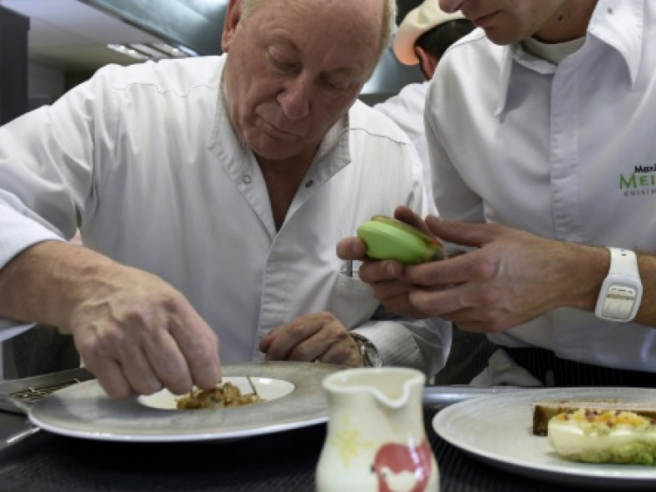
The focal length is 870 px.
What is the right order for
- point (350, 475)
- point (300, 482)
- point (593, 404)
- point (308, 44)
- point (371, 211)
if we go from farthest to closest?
point (371, 211), point (308, 44), point (593, 404), point (300, 482), point (350, 475)

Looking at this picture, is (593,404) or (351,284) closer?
(593,404)

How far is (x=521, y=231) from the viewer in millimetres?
1196

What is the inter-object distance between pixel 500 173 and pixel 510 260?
1.26 feet

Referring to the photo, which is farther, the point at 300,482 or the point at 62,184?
the point at 62,184

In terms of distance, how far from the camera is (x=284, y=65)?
1.56 metres

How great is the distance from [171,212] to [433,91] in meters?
0.55

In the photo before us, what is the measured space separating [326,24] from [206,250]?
493 mm

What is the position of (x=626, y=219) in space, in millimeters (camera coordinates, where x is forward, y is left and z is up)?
(1398, -493, 43)

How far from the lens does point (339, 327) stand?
4.85ft

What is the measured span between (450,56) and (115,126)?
25.8 inches

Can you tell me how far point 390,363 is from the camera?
157cm

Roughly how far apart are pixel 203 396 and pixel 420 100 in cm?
240

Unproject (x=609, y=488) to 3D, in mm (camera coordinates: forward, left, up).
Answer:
(823, -270, -233)

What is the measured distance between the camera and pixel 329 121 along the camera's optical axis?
164cm

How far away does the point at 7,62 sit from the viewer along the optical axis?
180 inches

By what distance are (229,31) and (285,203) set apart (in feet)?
1.18

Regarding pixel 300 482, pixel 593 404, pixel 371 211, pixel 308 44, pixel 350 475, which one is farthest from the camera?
pixel 371 211

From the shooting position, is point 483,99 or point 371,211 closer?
point 483,99

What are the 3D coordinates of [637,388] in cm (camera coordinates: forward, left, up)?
(120, -43, -20)

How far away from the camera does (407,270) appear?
1222 millimetres

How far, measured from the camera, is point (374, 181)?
186 centimetres

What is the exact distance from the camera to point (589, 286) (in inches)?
46.8
